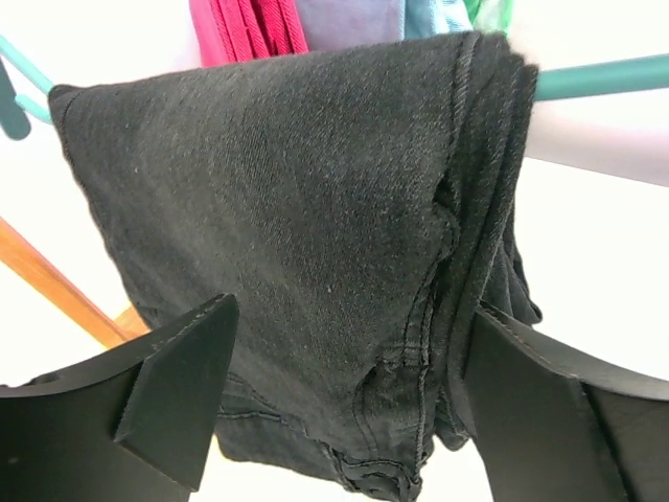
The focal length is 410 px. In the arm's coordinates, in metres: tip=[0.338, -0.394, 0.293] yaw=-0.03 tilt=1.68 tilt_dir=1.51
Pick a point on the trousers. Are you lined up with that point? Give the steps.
Trousers: pixel (303, 209)
Going straight down, the gripper lands at: (342, 304)
Gap right in the picture ≈ 0.000 m
Gap up in the picture ≈ -0.005 m (measured parallel to the ground, though from here the point appears above the landing spot)
Picture right, in the arm's axes = (cos(yaw), sin(yaw)) = (cos(-0.03), sin(-0.03)) = (1.000, -0.030)
Picture up, in the arm's axes = (-sin(yaw), cos(yaw)) = (0.030, 1.000)
Move = gap right × picture right + gap up × picture up = 0.000 × (1.000, -0.030) + (-0.005) × (0.030, 1.000) = (0.000, -0.005) m
Goal = tip + move = (0.338, -0.394) + (0.000, -0.005) = (0.338, -0.399) m
Distance to move = √(0.000² + (-0.005)²) = 0.005 m
Lined up (within 0.02 m)? 0.005 < 0.02, so yes
